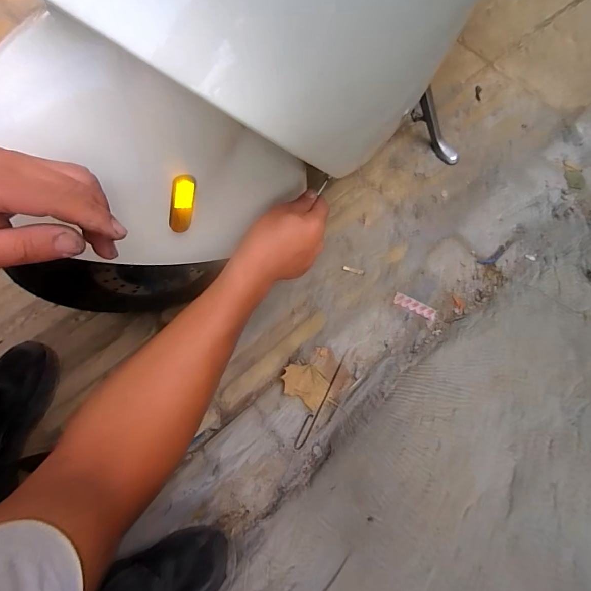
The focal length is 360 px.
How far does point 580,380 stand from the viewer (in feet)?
1.791

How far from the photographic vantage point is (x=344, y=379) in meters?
0.633

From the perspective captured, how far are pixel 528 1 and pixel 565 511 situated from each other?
122.3 cm

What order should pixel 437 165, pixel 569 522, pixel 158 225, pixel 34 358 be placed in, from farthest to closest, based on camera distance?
pixel 437 165 > pixel 34 358 > pixel 569 522 > pixel 158 225

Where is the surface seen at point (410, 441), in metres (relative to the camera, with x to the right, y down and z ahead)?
(0.168, 0.206, 0.544)

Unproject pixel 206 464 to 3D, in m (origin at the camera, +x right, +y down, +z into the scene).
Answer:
(-0.133, 0.253, 0.604)

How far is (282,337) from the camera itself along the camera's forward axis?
660 mm

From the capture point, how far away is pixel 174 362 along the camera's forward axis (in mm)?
327

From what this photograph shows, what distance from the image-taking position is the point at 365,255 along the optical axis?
693 millimetres

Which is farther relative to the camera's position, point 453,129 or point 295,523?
point 453,129

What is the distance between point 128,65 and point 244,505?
1.883ft

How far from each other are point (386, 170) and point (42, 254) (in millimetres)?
673

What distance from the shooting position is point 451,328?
0.641m

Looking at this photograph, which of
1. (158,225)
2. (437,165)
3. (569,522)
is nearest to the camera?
(158,225)

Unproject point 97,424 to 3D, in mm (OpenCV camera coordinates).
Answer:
(-152, 97, 308)

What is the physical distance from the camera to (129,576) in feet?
0.889

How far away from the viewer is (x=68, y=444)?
30.2 centimetres

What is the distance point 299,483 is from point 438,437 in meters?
0.214

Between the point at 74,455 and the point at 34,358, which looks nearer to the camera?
the point at 74,455

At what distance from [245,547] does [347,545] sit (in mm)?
144

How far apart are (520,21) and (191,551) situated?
1.351 m

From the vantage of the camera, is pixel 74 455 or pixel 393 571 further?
pixel 393 571

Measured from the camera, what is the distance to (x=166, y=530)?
56.6 centimetres
